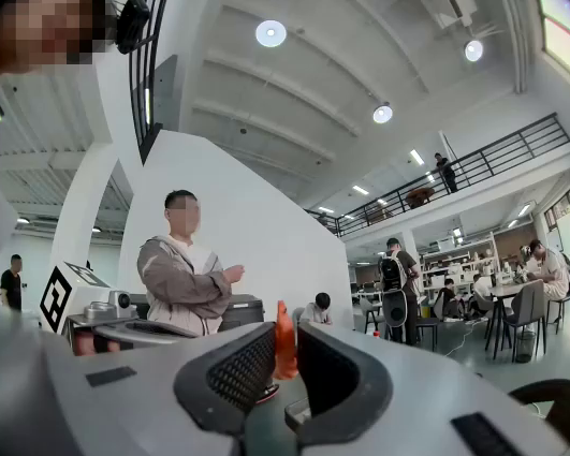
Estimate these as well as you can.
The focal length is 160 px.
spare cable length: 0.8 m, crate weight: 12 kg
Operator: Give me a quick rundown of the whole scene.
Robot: It's a bright, open indoor space with white walls, a high ceiling and a railed upper level. A black gripper is in the foreground with something orange between its jaws, and a person in a grey jacket stands just beyond it. More people are sitting or standing around the tables and shelves on the right.
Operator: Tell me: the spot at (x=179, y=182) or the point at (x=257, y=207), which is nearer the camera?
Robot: the spot at (x=179, y=182)
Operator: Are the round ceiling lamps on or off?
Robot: They're on
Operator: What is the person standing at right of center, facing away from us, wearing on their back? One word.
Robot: Backpack
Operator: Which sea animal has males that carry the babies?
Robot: The seahorse
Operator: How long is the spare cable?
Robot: The spare cable is 0.8 m long.
